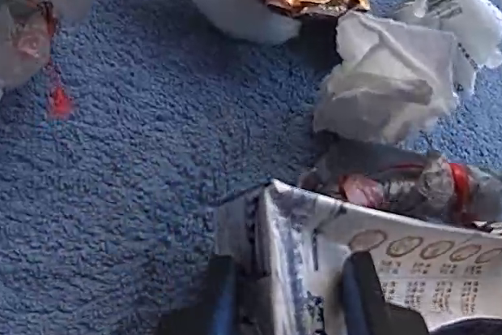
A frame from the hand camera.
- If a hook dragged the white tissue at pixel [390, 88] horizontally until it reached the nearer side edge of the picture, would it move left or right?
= right
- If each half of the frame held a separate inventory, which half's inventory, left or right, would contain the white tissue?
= right
